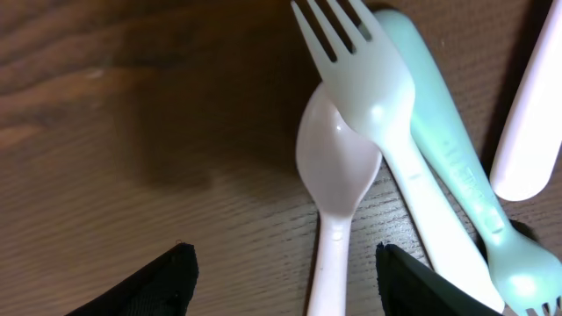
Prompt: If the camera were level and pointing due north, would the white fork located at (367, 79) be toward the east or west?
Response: east

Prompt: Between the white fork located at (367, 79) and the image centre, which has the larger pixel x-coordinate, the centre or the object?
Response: the object

